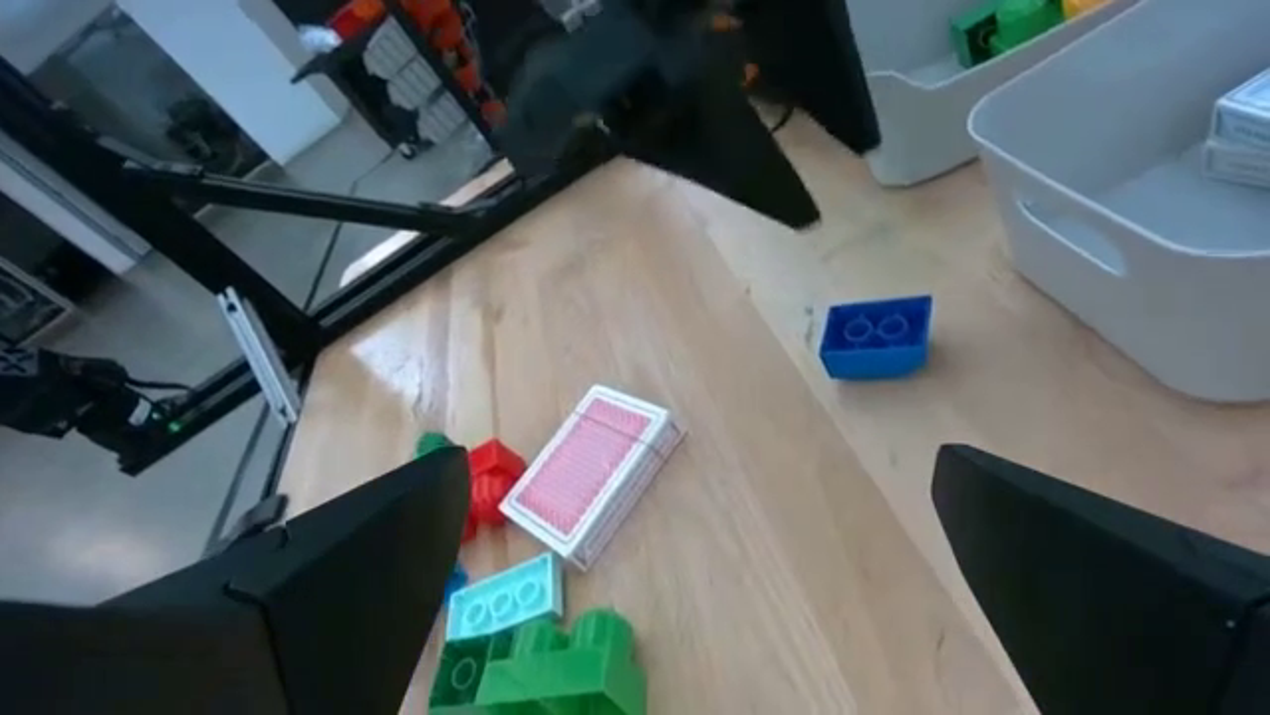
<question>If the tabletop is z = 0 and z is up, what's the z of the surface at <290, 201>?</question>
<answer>0.135 meters.</answer>
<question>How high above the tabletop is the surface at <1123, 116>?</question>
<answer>0.038 meters.</answer>
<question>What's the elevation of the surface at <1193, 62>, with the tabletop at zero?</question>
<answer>0.046 meters.</answer>
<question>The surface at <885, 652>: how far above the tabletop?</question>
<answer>0.000 meters.</answer>
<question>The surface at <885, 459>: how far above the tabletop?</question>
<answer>0.000 meters.</answer>
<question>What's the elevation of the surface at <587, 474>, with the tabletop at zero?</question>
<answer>0.018 meters.</answer>
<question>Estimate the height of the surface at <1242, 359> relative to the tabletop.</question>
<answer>0.030 meters.</answer>
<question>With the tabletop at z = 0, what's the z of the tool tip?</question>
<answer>0.164 meters.</answer>
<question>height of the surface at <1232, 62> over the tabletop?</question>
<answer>0.036 meters.</answer>
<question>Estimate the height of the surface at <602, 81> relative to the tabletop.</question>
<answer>0.195 meters.</answer>
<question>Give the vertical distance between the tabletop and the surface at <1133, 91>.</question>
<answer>0.047 meters.</answer>
